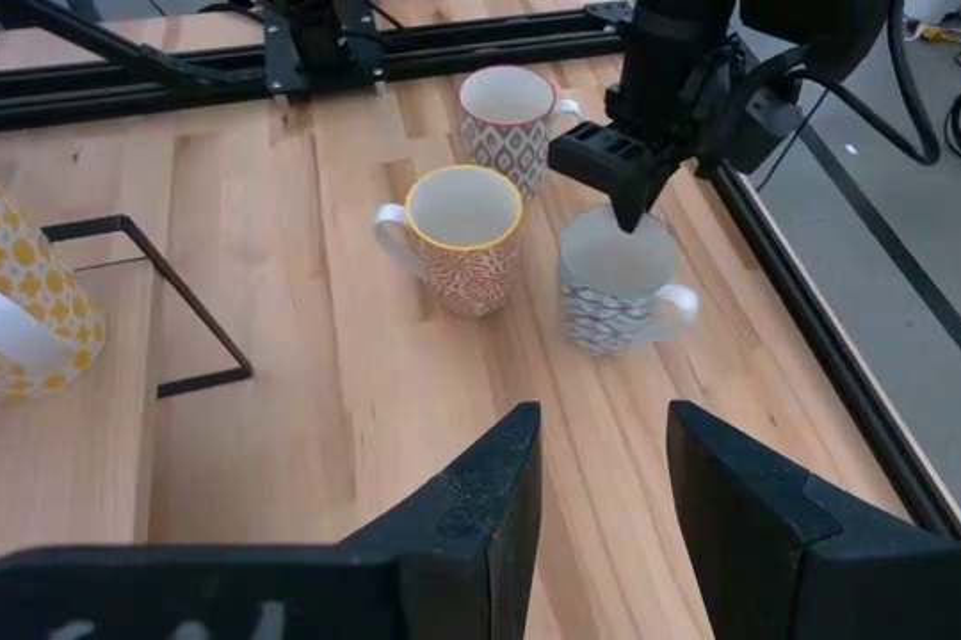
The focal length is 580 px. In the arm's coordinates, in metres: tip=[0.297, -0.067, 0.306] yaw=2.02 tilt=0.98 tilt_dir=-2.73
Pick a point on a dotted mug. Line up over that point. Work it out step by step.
Dotted mug: at (29, 329)
Spot straight below the gripper: below the image
Gap right in the image ≈ -0.210 m
Gap up in the image ≈ 0.079 m
Image right, in the arm's axes = (cos(yaw), sin(yaw)) = (cos(2.02), sin(2.02)) = (-0.434, 0.901)
Image up, in the arm's axes = (-sin(yaw), cos(yaw)) = (-0.901, -0.434)
Move = gap right × image right + gap up × image up = -0.210 × (-0.434, 0.901) + 0.079 × (-0.901, -0.434) = (0.020, -0.223) m
Goal = tip + move = (0.297, -0.067) + (0.020, -0.223) = (0.317, -0.290) m
Length of the move = √(0.020² + (-0.223)²) = 0.224 m
Lined up before the move (within 0.02 m)? 0.224 ≥ 0.02, so no
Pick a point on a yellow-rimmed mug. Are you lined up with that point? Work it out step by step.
Yellow-rimmed mug: at (460, 216)
Spot straight below the gripper: below the image
Gap right in the image ≈ -0.076 m
Gap up in the image ≈ 0.284 m
Image right, in the arm's axes = (cos(yaw), sin(yaw)) = (cos(2.02), sin(2.02)) = (-0.434, 0.901)
Image up, in the arm's axes = (-sin(yaw), cos(yaw)) = (-0.901, -0.434)
Move = gap right × image right + gap up × image up = -0.076 × (-0.434, 0.901) + 0.284 × (-0.901, -0.434) = (-0.223, -0.192) m
Goal = tip + move = (0.297, -0.067) + (-0.223, -0.192) = (0.074, -0.259) m
Length of the move = √((-0.223)² + (-0.192)²) = 0.294 m
Lined up (within 0.02 m)? 0.294 ≥ 0.02, so no
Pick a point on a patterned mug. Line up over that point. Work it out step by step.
Patterned mug: at (618, 265)
Spot straight below the gripper: below the image
Gap right in the image ≈ 0.041 m
Gap up in the image ≈ 0.220 m
Image right, in the arm's axes = (cos(yaw), sin(yaw)) = (cos(2.02), sin(2.02)) = (-0.434, 0.901)
Image up, in the arm's axes = (-sin(yaw), cos(yaw)) = (-0.901, -0.434)
Move = gap right × image right + gap up × image up = 0.041 × (-0.434, 0.901) + 0.220 × (-0.901, -0.434) = (-0.216, -0.059) m
Goal = tip + move = (0.297, -0.067) + (-0.216, -0.059) = (0.081, -0.126) m
Length of the move = √((-0.216)² + (-0.059)²) = 0.224 m
Lined up before the move (within 0.02 m)? 0.224 ≥ 0.02, so no
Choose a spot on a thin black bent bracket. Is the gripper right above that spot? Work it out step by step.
Thin black bent bracket: at (91, 228)
Spot straight below the gripper: below the image
Gap right in the image ≈ -0.249 m
Gap up in the image ≈ 0.168 m
Image right, in the arm's axes = (cos(yaw), sin(yaw)) = (cos(2.02), sin(2.02)) = (-0.434, 0.901)
Image up, in the arm's axes = (-sin(yaw), cos(yaw)) = (-0.901, -0.434)
Move = gap right × image right + gap up × image up = -0.249 × (-0.434, 0.901) + 0.168 × (-0.901, -0.434) = (-0.043, -0.297) m
Goal = tip + move = (0.297, -0.067) + (-0.043, -0.297) = (0.254, -0.364) m
Length of the move = √((-0.043)² + (-0.297)²) = 0.300 m
Lined up (within 0.02 m)? 0.300 ≥ 0.02, so no
